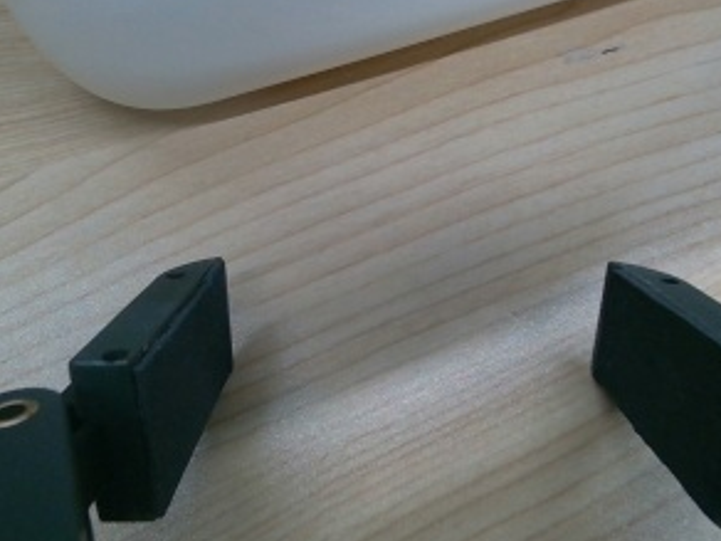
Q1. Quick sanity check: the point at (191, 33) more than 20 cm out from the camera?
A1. no

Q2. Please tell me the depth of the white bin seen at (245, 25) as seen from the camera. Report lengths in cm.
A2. 11.5 cm

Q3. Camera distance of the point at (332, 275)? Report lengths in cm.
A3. 11.7 cm

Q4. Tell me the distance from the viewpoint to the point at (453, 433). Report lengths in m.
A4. 0.101 m

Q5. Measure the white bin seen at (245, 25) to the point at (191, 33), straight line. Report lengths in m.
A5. 0.012 m

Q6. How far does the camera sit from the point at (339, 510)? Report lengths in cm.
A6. 9.5 cm

